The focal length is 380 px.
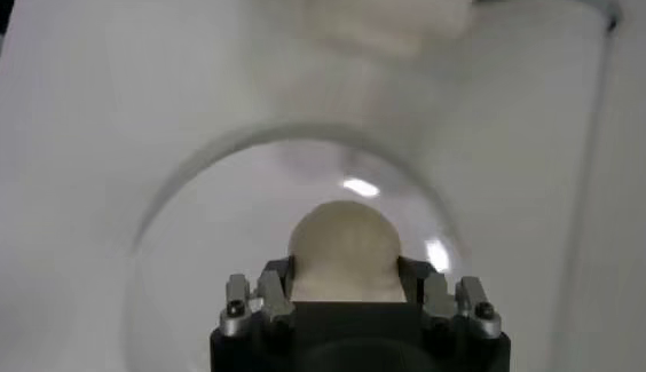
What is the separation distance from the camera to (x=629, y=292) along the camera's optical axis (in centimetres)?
36.1

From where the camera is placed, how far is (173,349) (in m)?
0.357

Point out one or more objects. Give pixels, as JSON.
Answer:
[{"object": "bun", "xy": [347, 251]}]

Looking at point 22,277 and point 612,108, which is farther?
point 612,108

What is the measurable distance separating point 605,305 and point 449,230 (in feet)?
0.562

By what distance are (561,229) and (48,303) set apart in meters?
0.544

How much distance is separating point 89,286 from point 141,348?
0.243ft

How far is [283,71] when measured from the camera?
0.373m

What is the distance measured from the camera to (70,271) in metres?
0.343

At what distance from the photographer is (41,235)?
1.112ft

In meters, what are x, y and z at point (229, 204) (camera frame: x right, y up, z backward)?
(-0.088, -0.017, -0.357)

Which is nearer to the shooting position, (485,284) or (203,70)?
(203,70)

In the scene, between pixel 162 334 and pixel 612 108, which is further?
pixel 612 108

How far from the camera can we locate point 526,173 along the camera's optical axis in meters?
0.430

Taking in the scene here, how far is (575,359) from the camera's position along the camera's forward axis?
0.400 metres

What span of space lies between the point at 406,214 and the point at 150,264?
24.8cm

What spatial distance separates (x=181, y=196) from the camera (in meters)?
0.345

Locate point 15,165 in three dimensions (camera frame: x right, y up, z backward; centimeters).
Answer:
(-27.3, 1.8, -33.5)
